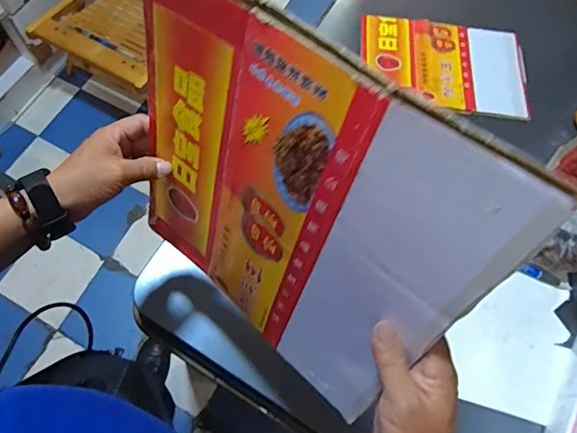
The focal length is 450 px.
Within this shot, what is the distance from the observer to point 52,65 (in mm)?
1552

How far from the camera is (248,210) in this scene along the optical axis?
392 mm

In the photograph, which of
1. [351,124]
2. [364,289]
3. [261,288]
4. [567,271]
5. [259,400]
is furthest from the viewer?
[567,271]

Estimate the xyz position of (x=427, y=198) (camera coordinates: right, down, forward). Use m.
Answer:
(0.078, -0.012, 0.267)

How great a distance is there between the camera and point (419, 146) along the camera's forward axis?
0.250m

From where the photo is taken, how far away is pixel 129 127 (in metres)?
0.424

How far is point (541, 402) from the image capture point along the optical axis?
69.5cm

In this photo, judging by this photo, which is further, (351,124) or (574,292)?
(574,292)

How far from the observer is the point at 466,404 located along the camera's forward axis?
687 millimetres

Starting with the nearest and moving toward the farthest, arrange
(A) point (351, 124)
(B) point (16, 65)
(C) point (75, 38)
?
1. (A) point (351, 124)
2. (C) point (75, 38)
3. (B) point (16, 65)

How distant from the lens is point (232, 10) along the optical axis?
285 millimetres

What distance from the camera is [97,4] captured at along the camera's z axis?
148.0 centimetres

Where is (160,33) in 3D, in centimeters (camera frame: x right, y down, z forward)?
(-10.2, -14.6, 34.2)

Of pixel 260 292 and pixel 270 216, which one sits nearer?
pixel 270 216

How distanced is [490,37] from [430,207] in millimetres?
813

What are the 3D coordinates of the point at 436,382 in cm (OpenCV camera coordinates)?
(10.4, 11.6, 34.8)

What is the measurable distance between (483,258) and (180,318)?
0.491m

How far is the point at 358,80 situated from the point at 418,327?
18.1cm

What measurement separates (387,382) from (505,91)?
73.8 cm

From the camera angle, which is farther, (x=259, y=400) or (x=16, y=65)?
(x=16, y=65)

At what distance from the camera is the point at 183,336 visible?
663 millimetres

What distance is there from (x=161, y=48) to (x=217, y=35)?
0.240 feet

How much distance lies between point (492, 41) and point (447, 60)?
12.7cm
